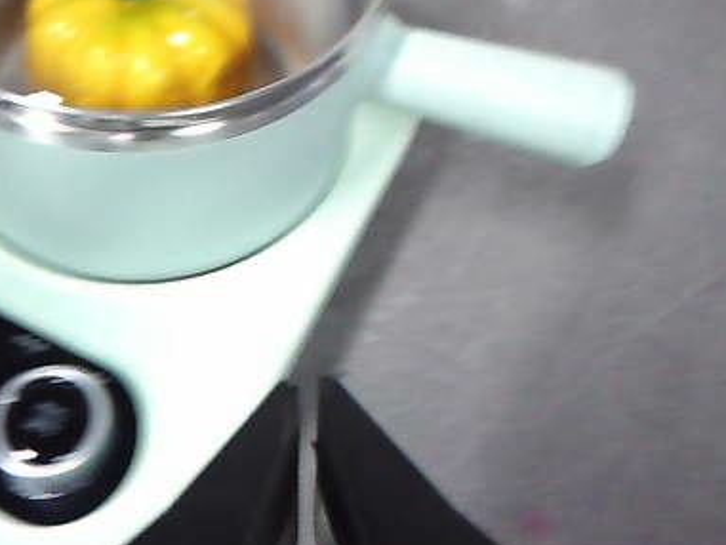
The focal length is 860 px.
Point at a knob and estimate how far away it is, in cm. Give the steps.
Location: (48, 423)
Endpoints: (49, 366), (49, 498)
Apparent span = 498 - 366 = 132 px
Physical span: about 3.7 cm
Depth = focal length * physical span / apparent span = 860 * 3.7 / 132 = 24.1 cm
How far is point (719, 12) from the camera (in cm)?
46.9
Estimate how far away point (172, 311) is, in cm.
29.0
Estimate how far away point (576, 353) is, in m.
0.356
